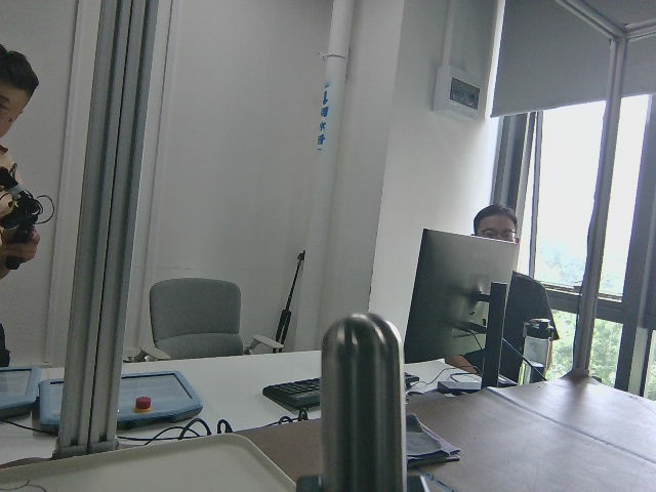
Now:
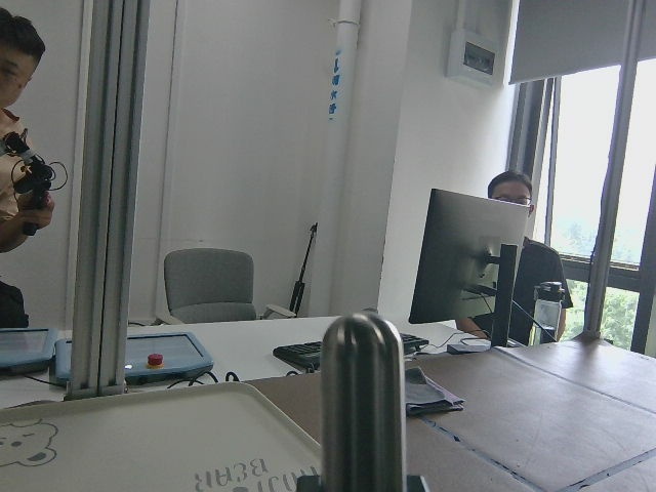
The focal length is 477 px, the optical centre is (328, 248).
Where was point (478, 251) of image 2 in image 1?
[468, 289]
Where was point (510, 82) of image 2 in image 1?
[492, 115]
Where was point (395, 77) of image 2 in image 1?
[383, 110]
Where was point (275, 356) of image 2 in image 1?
[265, 395]
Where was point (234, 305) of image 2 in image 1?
[220, 336]
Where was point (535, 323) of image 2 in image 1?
[525, 360]
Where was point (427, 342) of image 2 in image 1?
[418, 379]
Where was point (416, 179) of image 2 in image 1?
[404, 211]
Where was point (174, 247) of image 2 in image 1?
[161, 276]
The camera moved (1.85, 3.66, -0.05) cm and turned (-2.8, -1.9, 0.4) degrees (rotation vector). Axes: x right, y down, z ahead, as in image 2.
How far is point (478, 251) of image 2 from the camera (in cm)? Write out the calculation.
In image 1: (468, 289)
Lens distortion: small
Without the rotation = (468, 289) rotated by (2.8, 1.9, -0.4) degrees = (485, 265)
Disparity in y = 265 − 251 = 14 px
Pixels from centre = 265 − 248 = 17 px
Depth = (focal length × move down − pixels from centre × move ahead) ÷ disparity = (477 × 3.66 − 17 × (-0.05)) ÷ 14 = (1745.82 − (-0.85)) ÷ 14 = 1746.67 ÷ 14 = 124.8 cm
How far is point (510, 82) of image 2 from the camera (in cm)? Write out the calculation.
In image 1: (492, 115)
Lens distortion: small
Without the rotation = (492, 115) rotated by (2.8, 1.9, -0.4) degrees = (512, 86)
Disparity in y = 86 − 82 = 4 px, too small to triangulate
Estimated depth ≈ 287.0 cm
